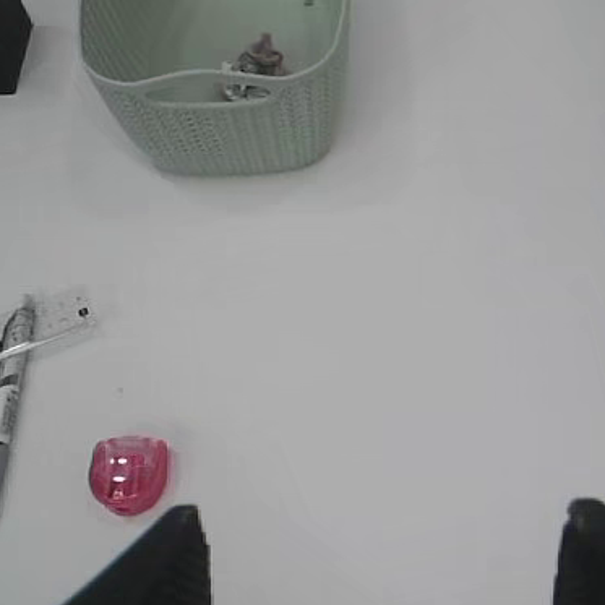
Does a 2 inches opening suffice to grasp the pink sharpener located at 128,471 across its width? Format: JSON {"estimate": true}
Figure out whether the pink sharpener located at 128,471 or the basket located at 158,55 is nearer the camera. Format: JSON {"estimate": "pink sharpener"}
how far the pink sharpener located at 128,471 from the basket located at 158,55
Answer in inches. Format: JSON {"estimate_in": 12.3}
